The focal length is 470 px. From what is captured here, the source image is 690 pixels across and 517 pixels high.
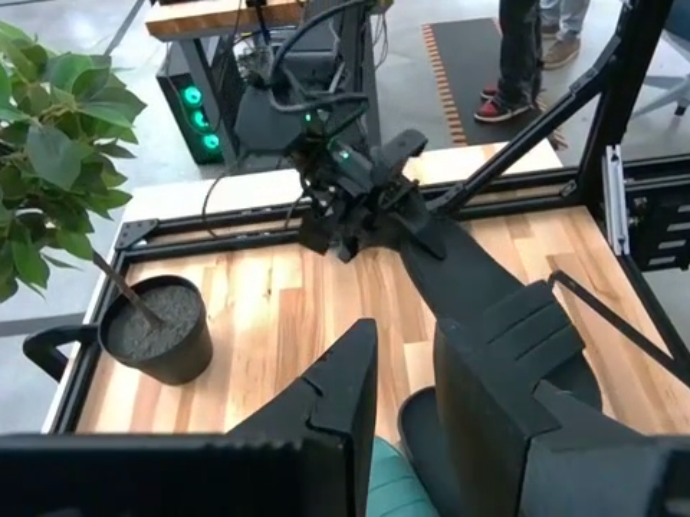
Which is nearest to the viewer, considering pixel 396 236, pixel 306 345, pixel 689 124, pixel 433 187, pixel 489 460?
pixel 489 460

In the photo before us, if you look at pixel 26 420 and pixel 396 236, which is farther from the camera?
pixel 26 420

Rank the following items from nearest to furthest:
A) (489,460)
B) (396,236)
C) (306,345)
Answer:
(489,460) → (396,236) → (306,345)

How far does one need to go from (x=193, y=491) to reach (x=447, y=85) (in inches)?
103.25

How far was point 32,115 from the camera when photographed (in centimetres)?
31.1

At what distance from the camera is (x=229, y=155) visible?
2.068m

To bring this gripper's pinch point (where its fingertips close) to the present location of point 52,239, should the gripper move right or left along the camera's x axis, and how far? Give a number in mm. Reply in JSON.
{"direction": "left", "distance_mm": 238}

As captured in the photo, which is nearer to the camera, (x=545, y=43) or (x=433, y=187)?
(x=433, y=187)

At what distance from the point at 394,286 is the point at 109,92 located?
42.5 cm

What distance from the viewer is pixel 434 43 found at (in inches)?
108.58

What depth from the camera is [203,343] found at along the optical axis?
1.912ft

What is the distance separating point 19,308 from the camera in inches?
76.87

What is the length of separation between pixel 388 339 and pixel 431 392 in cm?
14.4

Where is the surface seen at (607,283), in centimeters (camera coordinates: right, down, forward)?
(35.9, 3.4, 61.4)

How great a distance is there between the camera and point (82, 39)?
12.335 feet

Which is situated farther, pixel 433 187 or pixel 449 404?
pixel 433 187

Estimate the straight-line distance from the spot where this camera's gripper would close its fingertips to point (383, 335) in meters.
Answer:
0.506

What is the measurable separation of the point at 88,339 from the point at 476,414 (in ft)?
2.234

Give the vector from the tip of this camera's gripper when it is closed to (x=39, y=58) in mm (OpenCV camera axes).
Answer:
(-229, -160, 227)

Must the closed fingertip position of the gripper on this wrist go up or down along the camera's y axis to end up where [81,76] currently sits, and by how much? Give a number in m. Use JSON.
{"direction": "up", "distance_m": 0.146}

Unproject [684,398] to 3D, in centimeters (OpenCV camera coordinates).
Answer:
(38.0, 15.7, 49.3)

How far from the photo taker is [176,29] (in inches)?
59.91

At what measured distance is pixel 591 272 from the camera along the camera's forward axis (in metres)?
0.631

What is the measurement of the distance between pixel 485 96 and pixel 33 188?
89.88 inches

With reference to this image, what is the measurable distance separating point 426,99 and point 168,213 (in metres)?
1.856

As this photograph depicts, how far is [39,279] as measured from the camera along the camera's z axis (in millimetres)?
362

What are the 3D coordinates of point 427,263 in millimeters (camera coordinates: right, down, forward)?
(83, 5, 462)
